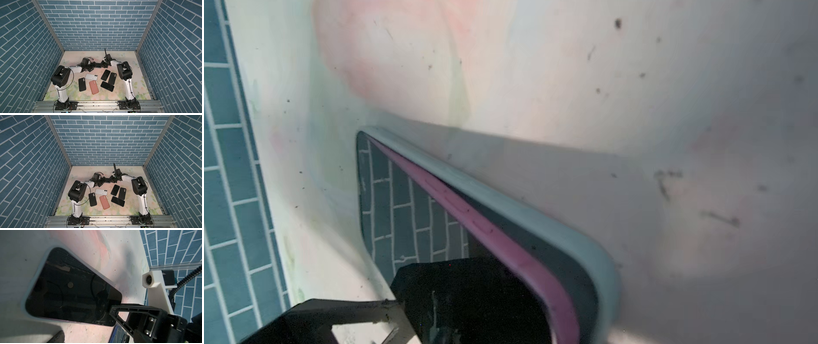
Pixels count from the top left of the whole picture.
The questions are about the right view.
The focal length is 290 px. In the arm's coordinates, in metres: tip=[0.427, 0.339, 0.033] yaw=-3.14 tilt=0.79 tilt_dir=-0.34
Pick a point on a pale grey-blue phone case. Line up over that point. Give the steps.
Pale grey-blue phone case: pixel (592, 263)
Spot straight below the gripper: (494, 342)
Error right in the picture ≈ 0.024 m
Error up in the picture ≈ 0.029 m
Picture right, in the arm's axes = (cos(yaw), sin(yaw)) = (cos(-3.14), sin(-3.14)) = (-1.000, -0.002)
Picture up, in the arm's axes = (-sin(yaw), cos(yaw)) = (0.002, -1.000)
Move = error right × picture right + error up × picture up = 0.024 × (-1.000, -0.002) + 0.029 × (0.002, -1.000) = (-0.024, -0.029) m
New position = tip + move = (0.427, 0.339) + (-0.024, -0.029) = (0.403, 0.310) m
Length of the move = √((-0.024)² + (-0.029)²) = 0.038 m
Lined up to begin with (within 0.02 m)? 0.038 ≥ 0.02, so no
